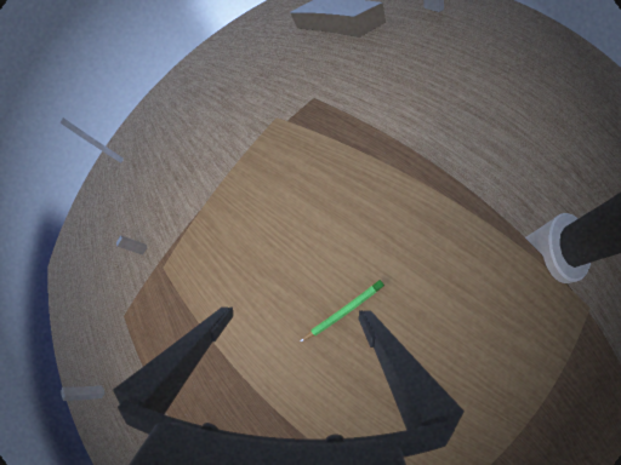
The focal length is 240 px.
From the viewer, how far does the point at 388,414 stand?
0.672ft

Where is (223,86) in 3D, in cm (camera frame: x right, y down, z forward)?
(-83.5, -140.7, 188.5)

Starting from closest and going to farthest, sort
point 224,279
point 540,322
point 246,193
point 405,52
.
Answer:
point 540,322, point 224,279, point 246,193, point 405,52

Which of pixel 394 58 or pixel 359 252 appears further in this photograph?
pixel 394 58

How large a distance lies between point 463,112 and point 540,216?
2.353ft

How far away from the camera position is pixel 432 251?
9.83 inches

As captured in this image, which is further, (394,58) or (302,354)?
(394,58)

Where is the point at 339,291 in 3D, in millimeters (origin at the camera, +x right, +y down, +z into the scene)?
(33, 69, 271)

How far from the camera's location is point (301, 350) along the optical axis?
10.30 inches

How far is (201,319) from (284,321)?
139 millimetres

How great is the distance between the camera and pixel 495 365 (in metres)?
0.182

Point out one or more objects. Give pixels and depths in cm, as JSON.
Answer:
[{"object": "pencil", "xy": [345, 309], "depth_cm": 25.4}]

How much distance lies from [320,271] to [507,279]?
232 mm

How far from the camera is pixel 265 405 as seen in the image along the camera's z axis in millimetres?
250

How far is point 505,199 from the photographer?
0.856m

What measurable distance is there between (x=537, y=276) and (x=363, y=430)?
280 mm

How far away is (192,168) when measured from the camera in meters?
1.591

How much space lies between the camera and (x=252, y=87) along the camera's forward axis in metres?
1.699
